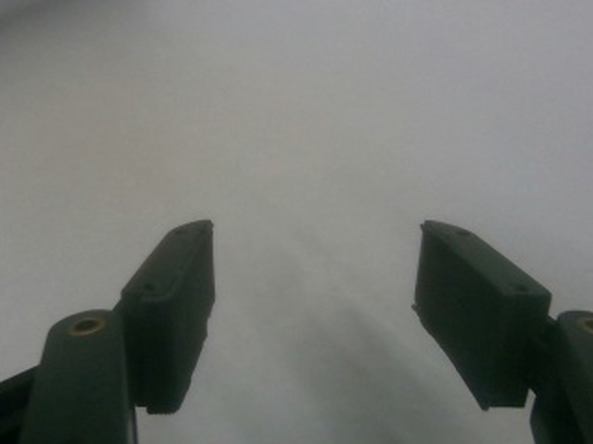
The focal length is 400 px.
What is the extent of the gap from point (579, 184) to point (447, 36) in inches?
4.85

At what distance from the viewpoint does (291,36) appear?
258 mm

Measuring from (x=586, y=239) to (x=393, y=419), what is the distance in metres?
0.107

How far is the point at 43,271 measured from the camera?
16.9cm

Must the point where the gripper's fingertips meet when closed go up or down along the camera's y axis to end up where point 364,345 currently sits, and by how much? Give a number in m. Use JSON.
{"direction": "down", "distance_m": 0.038}

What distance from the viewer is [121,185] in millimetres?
194

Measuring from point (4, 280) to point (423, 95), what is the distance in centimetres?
22.1

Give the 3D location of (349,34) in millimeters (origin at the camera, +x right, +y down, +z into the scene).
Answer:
(33, -119, 255)

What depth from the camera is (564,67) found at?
0.745 feet

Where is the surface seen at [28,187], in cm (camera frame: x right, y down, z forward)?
(-13.5, -1.7, 19.7)

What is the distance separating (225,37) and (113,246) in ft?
0.527

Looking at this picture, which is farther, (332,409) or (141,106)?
(141,106)

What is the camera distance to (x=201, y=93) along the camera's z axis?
0.231m

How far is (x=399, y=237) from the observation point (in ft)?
0.556

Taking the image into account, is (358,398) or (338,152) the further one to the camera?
(338,152)

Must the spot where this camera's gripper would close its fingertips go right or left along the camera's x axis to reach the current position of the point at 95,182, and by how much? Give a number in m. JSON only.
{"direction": "left", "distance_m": 0.105}

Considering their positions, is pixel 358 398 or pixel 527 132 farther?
pixel 527 132

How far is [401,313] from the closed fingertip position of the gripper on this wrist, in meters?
0.058

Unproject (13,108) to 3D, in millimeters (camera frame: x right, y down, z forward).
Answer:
(-169, -68, 233)

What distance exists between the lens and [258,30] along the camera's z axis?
0.864ft

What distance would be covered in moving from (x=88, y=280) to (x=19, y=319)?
2.9 centimetres

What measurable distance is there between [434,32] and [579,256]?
0.531ft

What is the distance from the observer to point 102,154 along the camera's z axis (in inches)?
8.14

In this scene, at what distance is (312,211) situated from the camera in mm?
179

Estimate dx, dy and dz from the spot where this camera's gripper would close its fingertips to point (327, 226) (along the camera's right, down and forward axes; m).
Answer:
(0.009, -0.004, 0.062)
